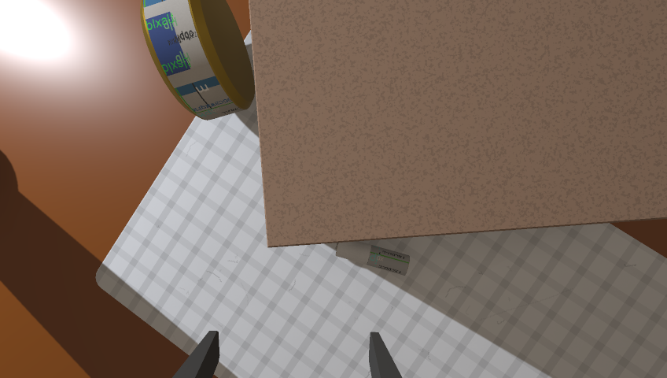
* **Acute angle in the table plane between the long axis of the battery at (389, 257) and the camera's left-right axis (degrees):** 15 deg
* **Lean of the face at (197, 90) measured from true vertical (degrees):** 33 deg
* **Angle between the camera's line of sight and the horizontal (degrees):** 84 deg
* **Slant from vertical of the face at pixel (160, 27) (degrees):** 83 deg
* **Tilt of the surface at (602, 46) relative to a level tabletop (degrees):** 0 deg
